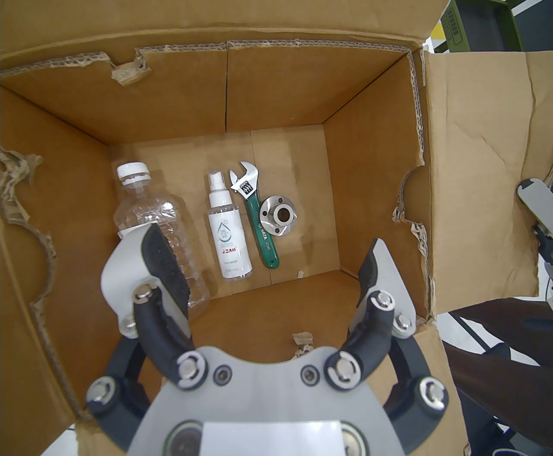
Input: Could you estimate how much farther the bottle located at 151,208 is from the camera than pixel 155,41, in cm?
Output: 10.5
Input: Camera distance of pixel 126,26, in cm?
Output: 10.3
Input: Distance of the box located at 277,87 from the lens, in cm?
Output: 18.9
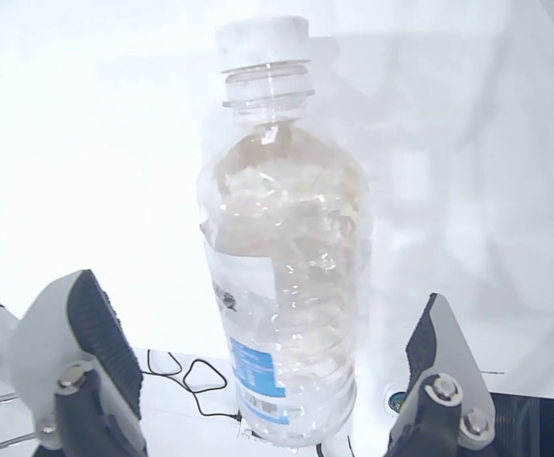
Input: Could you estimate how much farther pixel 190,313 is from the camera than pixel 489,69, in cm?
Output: 8.1
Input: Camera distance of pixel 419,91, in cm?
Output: 13.8
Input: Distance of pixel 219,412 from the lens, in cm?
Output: 120.2
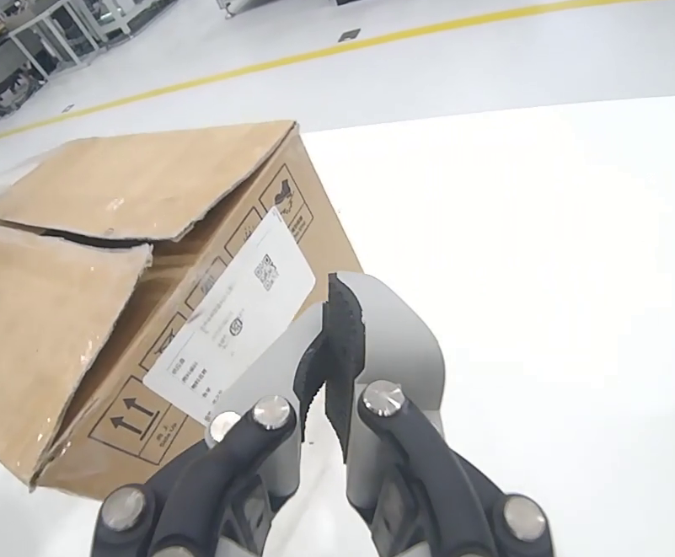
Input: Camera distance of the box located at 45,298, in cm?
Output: 22.1
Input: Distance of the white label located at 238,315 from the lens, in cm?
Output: 24.5
